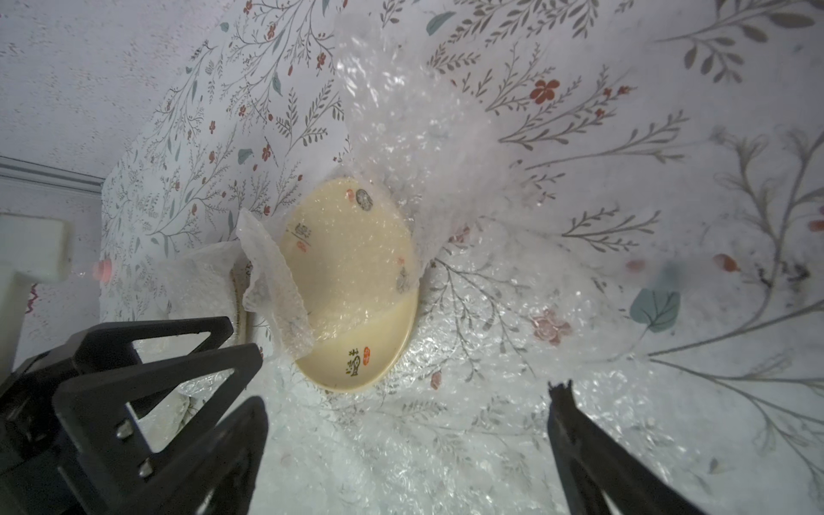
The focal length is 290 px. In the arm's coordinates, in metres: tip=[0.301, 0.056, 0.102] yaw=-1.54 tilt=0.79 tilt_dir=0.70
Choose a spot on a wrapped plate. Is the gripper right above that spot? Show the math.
Wrapped plate: pixel (195, 277)
Where the gripper would land: (493, 360)
Error right in the picture ≈ -0.292 m
Error up in the picture ≈ 0.050 m
Picture right, in the arm's axes = (cos(yaw), sin(yaw)) = (cos(-1.54), sin(-1.54)) = (0.031, -1.000)
Picture up, in the arm's axes = (-sin(yaw), cos(yaw)) = (1.000, 0.031)
Move = error right · picture right + error up · picture up = -0.292 · (0.031, -1.000) + 0.050 · (1.000, 0.031) = (0.041, 0.294) m
Goal = tip + move = (0.301, 0.056) + (0.041, 0.294) = (0.342, 0.350) m
Length of the move = √(0.041² + 0.294²) = 0.297 m
Lined up (within 0.02 m)? 0.297 ≥ 0.02, so no
